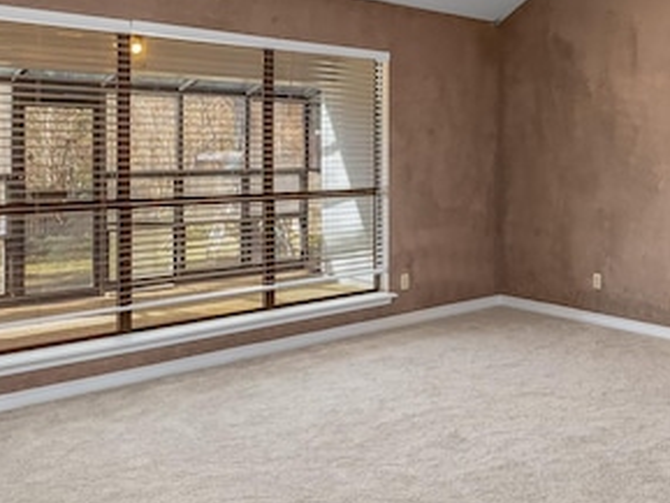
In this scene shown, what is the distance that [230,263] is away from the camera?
5.66 metres

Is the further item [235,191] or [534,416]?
[235,191]

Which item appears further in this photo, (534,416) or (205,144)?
(205,144)

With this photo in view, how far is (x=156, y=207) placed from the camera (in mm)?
5144

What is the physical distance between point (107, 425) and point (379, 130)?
280 centimetres

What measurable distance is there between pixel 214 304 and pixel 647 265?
3.30 m

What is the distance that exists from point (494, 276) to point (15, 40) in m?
3.94

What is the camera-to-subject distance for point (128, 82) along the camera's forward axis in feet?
16.2

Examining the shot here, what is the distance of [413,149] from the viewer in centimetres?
612

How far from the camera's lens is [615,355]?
5.01 metres

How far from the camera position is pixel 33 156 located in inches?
189

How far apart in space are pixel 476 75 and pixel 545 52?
24.2 inches

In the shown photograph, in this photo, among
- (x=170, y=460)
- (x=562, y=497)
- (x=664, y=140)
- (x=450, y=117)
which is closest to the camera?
(x=562, y=497)

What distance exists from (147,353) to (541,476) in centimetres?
266

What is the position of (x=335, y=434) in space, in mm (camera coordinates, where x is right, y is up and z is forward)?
(22, -846, 3951)

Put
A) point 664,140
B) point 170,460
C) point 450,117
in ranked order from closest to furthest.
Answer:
point 170,460 → point 664,140 → point 450,117

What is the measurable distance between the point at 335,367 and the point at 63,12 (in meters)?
2.54

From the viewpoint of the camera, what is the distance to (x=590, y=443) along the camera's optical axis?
361 cm

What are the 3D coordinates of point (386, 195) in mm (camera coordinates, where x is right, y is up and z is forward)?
(391, 420, 6046)

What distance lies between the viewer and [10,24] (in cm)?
455

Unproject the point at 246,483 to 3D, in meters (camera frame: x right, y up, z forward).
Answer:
(-0.32, -0.91, 3.47)

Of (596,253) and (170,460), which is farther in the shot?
(596,253)

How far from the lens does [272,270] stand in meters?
5.58
